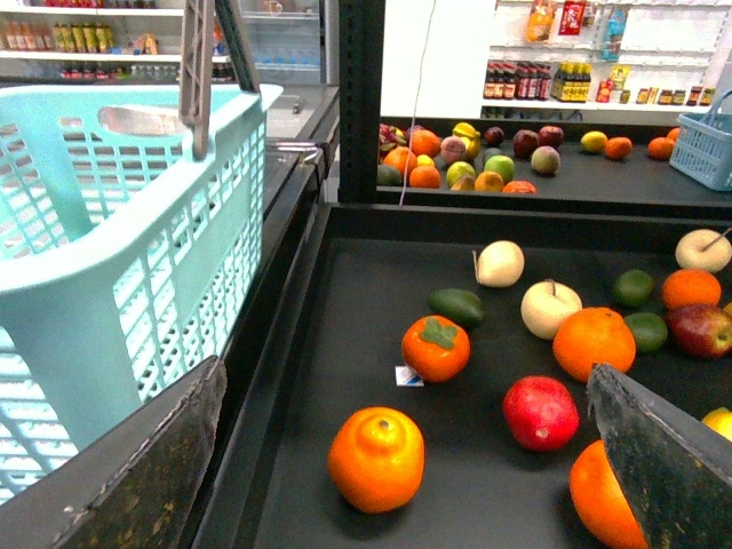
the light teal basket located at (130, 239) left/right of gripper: left
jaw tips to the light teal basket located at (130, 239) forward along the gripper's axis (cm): 10.1
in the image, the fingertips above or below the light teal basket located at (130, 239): below
